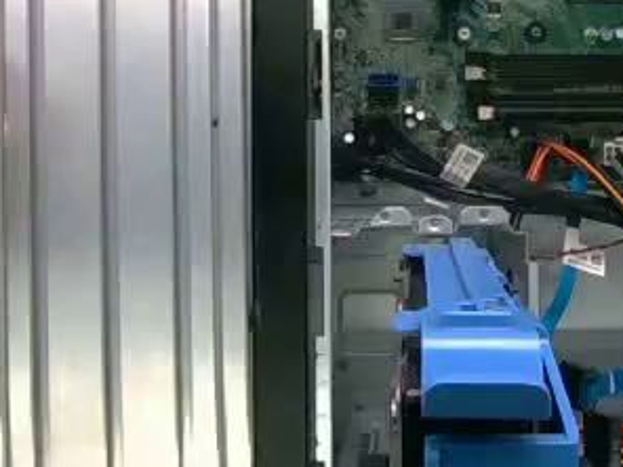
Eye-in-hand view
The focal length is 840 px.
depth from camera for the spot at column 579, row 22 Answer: 43.1cm
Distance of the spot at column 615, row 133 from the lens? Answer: 42.3cm
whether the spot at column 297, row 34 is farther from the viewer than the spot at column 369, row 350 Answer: No
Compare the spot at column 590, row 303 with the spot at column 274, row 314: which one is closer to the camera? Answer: The spot at column 274, row 314
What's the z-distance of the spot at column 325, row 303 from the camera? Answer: 30.2cm
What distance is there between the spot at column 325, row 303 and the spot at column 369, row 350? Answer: 17.2cm
